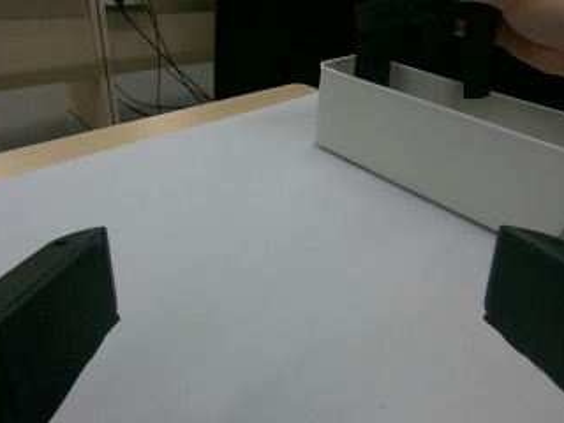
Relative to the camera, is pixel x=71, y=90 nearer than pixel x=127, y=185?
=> no
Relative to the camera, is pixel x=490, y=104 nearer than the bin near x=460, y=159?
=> no
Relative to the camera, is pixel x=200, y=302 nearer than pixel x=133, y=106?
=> yes
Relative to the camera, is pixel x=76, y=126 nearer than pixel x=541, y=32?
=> no
